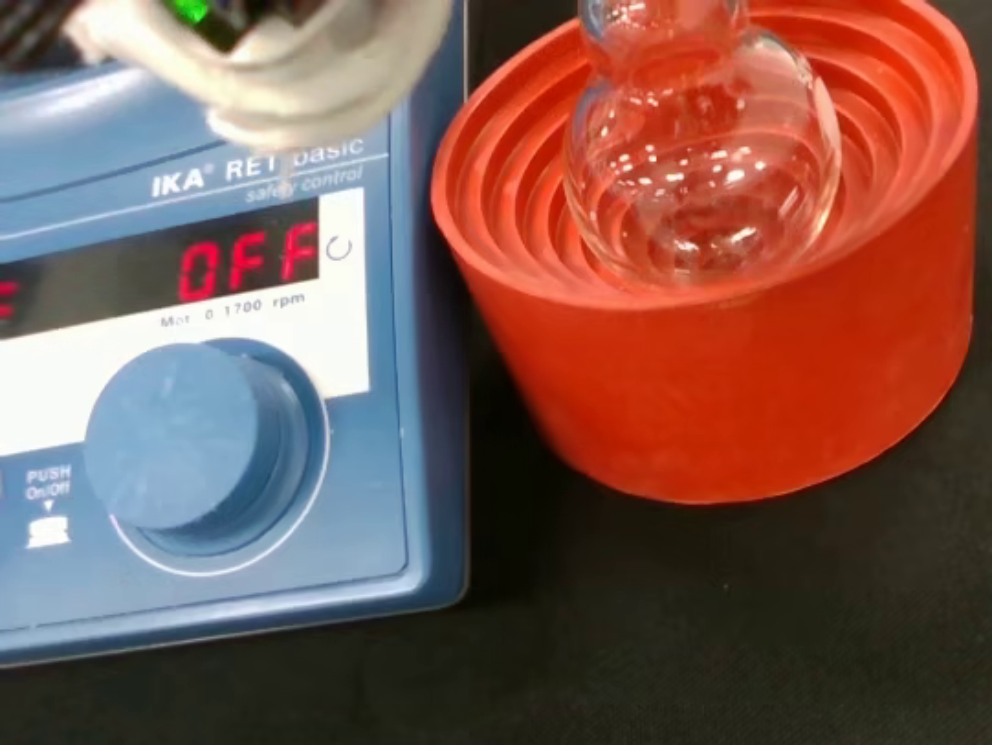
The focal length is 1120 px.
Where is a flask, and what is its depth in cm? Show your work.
Pixel: (703, 147)
Edges: (565, 144), (838, 144)
Size in the image = 838 − 565 = 273 px
Actual size ≈ 4.7 cm
Distance = focal length × actual size ÷ size in the image = 1120 × 4.7 ÷ 273 = 19.3 cm
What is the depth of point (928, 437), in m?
0.20
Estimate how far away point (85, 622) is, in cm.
18.6
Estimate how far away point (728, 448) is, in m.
0.19
